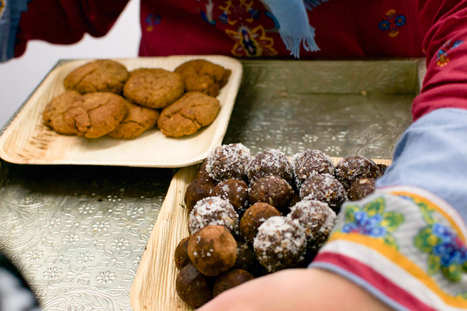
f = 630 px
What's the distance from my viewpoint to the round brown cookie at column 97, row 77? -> It's about 57.4 centimeters away.
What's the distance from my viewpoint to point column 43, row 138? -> It's about 54.6 centimeters away.
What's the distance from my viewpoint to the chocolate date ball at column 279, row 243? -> It's about 37.0 centimeters away.
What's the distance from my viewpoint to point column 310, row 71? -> It's about 59.1 centimeters away.
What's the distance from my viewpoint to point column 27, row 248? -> It's about 45.5 centimeters away.
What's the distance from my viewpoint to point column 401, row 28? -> It's about 55.8 centimeters away.
